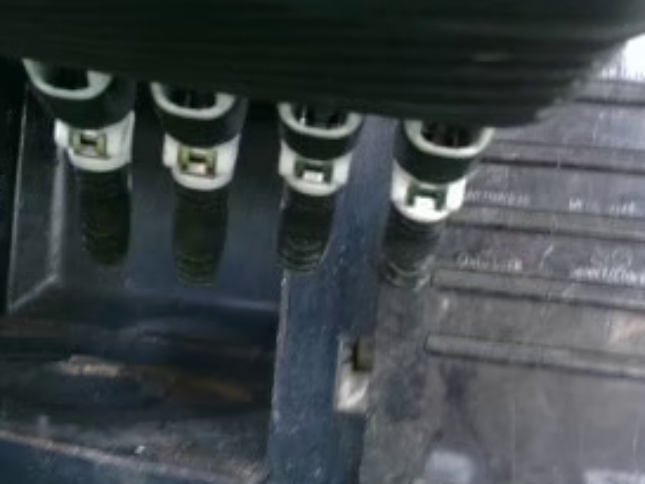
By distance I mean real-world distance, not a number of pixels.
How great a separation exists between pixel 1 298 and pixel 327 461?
37.8cm

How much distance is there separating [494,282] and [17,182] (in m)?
0.45

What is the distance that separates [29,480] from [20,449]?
1.2 centimetres

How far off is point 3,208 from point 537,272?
45.3 cm

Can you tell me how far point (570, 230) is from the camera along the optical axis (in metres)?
0.23

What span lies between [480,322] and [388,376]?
1.20 inches

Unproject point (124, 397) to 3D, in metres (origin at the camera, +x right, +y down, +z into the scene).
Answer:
(-0.093, 0.074, 0.398)

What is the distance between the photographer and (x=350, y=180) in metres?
0.27

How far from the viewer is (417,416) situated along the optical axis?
0.24 meters

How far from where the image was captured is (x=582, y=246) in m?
0.23

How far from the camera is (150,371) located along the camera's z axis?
1.521 feet

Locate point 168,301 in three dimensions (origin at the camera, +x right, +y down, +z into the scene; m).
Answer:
(-0.108, 0.042, 0.604)

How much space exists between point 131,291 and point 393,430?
1.300 feet

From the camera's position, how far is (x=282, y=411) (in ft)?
0.94

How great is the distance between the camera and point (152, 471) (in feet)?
0.97

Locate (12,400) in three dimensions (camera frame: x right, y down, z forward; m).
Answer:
(-0.136, 0.070, 0.363)

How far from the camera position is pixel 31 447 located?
12.00 inches

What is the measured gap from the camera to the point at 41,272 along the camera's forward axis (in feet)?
1.98
